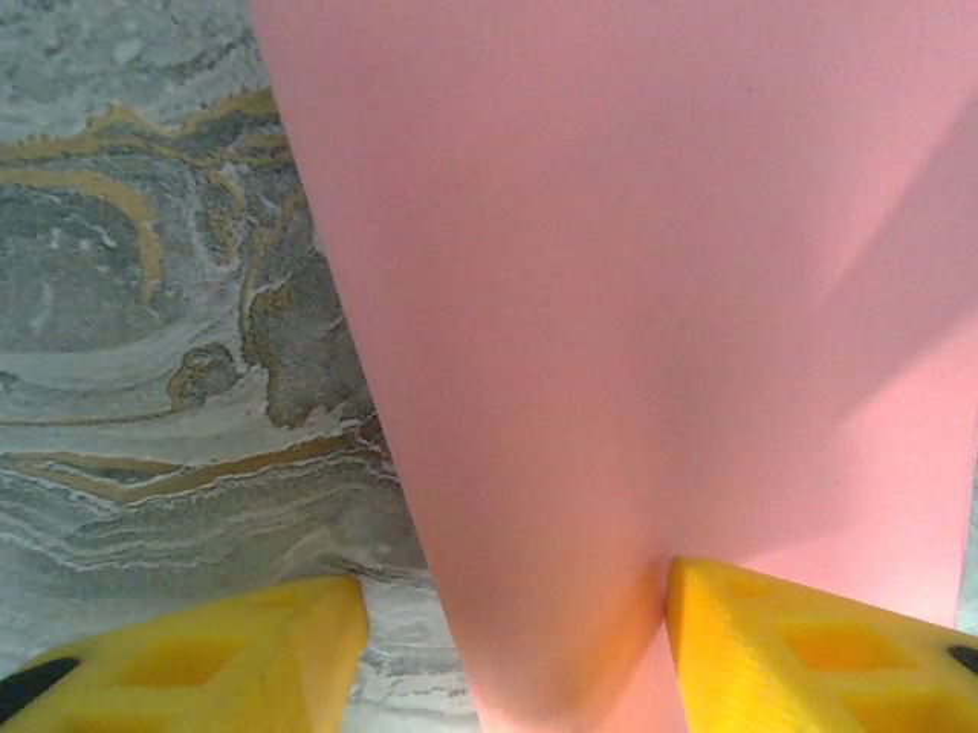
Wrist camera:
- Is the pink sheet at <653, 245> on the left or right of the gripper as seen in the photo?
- Right
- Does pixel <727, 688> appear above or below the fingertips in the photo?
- Below
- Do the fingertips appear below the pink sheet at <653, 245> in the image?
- Yes
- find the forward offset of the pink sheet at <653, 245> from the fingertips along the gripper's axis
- 0.9 centimetres
